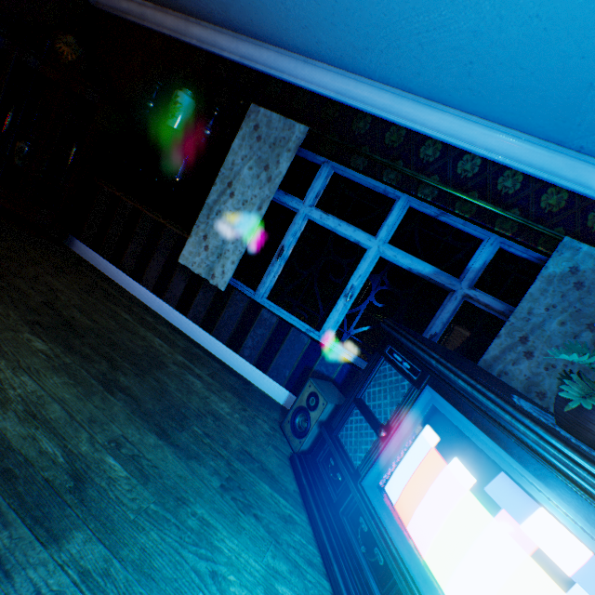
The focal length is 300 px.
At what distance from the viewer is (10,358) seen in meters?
1.98

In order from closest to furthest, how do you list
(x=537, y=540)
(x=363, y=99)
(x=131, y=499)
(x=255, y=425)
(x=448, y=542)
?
1. (x=537, y=540)
2. (x=448, y=542)
3. (x=131, y=499)
4. (x=255, y=425)
5. (x=363, y=99)

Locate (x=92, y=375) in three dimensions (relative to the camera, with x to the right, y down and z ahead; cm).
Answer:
(-152, 58, 221)

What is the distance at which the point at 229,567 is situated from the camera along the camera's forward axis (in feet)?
4.91

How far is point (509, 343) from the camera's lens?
246cm

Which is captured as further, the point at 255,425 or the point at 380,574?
the point at 255,425

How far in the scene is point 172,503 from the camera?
5.40 feet

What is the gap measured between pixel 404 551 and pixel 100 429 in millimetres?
1867

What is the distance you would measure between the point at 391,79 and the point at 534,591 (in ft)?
11.0

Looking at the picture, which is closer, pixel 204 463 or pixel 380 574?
pixel 380 574

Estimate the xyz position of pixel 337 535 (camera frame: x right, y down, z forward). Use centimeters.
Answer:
(25, 148, 185)

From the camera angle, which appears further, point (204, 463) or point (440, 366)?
point (204, 463)

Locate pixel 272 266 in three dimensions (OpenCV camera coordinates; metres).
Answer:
(-0.27, -0.35, 3.32)

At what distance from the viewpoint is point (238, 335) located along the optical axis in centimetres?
335

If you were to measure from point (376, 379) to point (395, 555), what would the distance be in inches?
38.2

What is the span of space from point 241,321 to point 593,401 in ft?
9.22

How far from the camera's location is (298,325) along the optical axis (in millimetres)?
3227

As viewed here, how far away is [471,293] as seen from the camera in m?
2.71

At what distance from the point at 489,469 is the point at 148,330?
122 inches

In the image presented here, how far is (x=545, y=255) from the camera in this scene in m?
2.51

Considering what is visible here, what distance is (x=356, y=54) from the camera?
8.33 feet

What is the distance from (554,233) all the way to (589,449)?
1.77 m

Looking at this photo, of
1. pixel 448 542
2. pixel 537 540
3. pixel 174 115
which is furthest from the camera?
pixel 174 115
